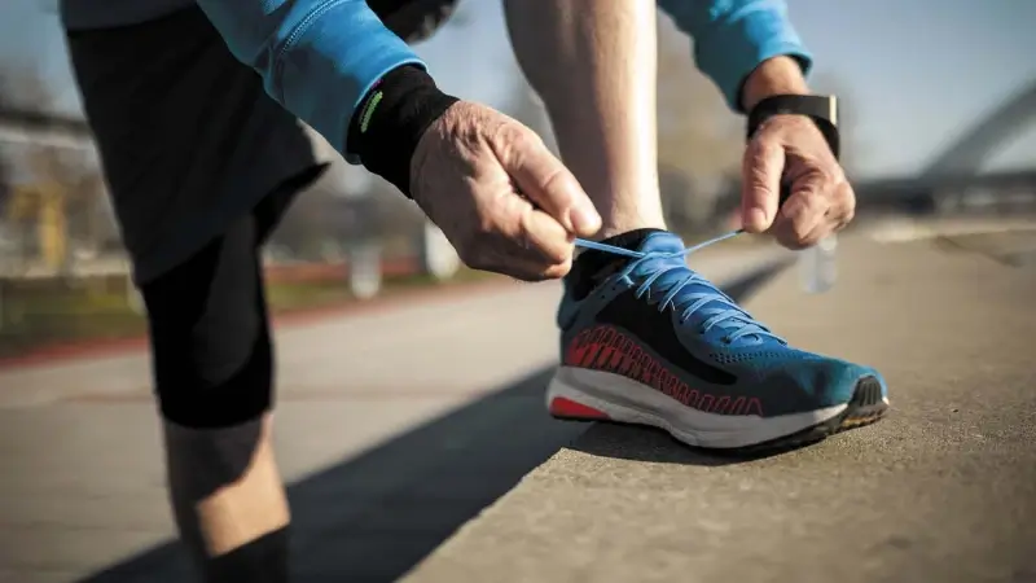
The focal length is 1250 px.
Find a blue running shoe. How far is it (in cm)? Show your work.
Position in the image: (693, 356)
Edges: (561, 307), (872, 421)
Span in the image = sqrt((872 - 561)^2 + (421 - 307)^2) = 331 px
Real span: about 25.1 cm
Distance = focal length * real span / span in the image = 1250 * 25.1 / 331 = 94.8 cm
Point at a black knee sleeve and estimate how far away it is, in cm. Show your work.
Position in the image: (211, 333)
Edges: (206, 426), (219, 237)
Span in the image = sqrt((219 - 206)^2 + (426 - 237)^2) = 189 px
Real span: about 18.2 cm
Distance = focal length * real span / span in the image = 1250 * 18.2 / 189 = 120.4 cm
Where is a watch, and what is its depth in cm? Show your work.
Position in the image: (800, 108)
Edges: (754, 106), (837, 119)
Span in the image = sqrt((837 - 754)^2 + (119 - 106)^2) = 84 px
Real span: about 7.3 cm
Distance = focal length * real span / span in the image = 1250 * 7.3 / 84 = 108.6 cm
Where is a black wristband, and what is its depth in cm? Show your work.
Position in the image: (395, 122)
Edges: (372, 171), (421, 69)
Span in the image = sqrt((421 - 372)^2 + (171 - 69)^2) = 113 px
Real span: about 7.6 cm
Distance = focal length * real span / span in the image = 1250 * 7.6 / 113 = 84.1 cm
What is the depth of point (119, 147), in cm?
119.4
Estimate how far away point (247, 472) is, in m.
1.22
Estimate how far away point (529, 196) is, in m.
0.81
